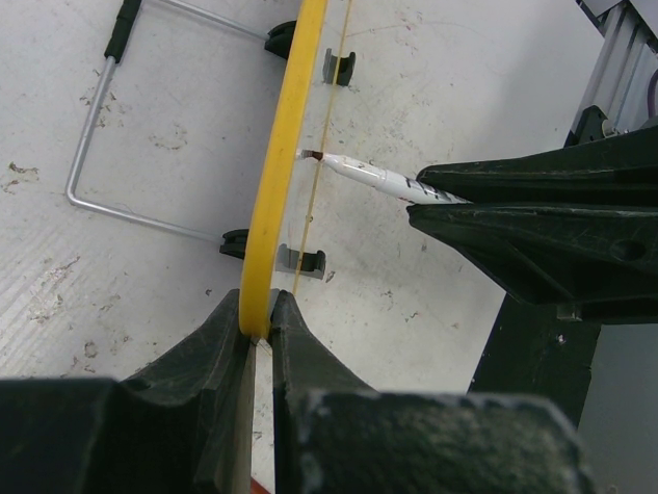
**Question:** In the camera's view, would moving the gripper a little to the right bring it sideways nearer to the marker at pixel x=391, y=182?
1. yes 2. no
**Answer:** 1

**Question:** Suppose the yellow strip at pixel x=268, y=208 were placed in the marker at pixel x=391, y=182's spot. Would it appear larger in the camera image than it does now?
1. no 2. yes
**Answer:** 1

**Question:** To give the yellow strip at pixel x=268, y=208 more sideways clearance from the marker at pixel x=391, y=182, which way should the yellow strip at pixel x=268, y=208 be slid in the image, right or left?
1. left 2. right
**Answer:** 1

